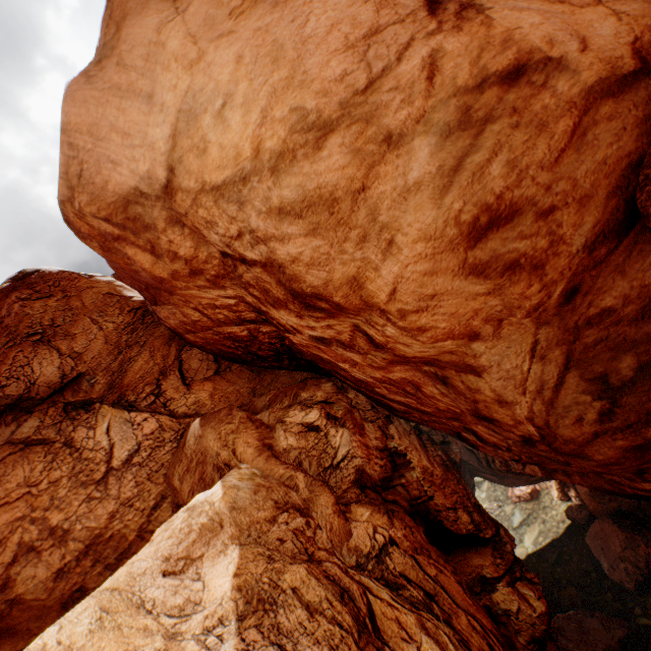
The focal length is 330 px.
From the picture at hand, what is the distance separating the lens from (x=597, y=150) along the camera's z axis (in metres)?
6.23

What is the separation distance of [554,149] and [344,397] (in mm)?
11582

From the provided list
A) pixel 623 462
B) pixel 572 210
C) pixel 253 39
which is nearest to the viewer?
pixel 572 210

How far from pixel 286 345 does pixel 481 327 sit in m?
9.05

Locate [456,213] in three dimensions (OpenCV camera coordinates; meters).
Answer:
(2.60, -2.24, 6.48)

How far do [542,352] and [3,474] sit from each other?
18314 mm

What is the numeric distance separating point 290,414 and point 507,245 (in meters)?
10.1

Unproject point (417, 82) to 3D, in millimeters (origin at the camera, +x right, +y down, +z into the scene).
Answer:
(1852, -4879, 6547)

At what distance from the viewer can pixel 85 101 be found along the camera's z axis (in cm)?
872

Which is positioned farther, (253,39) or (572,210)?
(253,39)

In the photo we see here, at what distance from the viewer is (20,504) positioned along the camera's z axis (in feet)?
38.3

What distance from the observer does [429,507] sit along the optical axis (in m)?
12.1

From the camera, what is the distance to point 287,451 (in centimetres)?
1202

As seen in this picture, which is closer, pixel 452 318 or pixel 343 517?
pixel 452 318

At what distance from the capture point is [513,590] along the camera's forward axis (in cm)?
1123

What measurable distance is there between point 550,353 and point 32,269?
26478 millimetres

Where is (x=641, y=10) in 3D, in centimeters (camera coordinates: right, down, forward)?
(625, -623, 644)

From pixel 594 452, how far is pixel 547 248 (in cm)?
578

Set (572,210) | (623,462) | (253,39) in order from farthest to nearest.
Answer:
(623,462)
(253,39)
(572,210)

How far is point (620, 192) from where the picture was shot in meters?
6.56

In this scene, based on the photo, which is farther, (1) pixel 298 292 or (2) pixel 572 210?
(1) pixel 298 292

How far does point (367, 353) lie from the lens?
10219 mm

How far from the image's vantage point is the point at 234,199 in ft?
25.6
